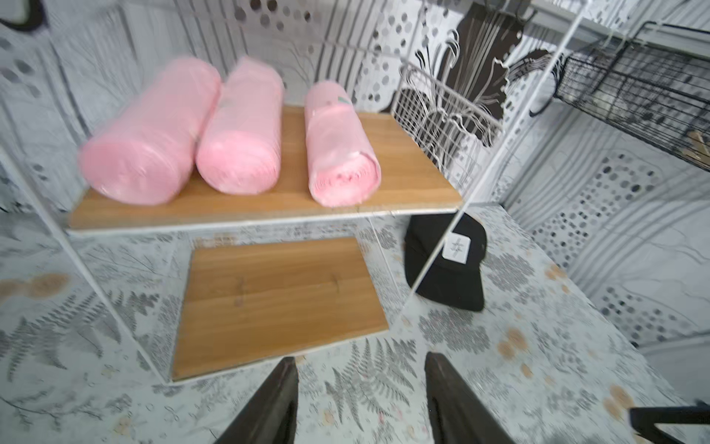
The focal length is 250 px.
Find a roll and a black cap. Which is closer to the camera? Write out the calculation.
Roll: pixel (137, 159), depth ≈ 13.4 cm
Black cap: pixel (449, 285), depth ≈ 48.1 cm
Comparison: 13.4 < 48.1
Answer: roll
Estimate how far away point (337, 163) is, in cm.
17.2
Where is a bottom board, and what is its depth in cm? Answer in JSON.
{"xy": [274, 299], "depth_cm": 39.1}
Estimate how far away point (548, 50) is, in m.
0.535
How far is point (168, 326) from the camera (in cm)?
34.1
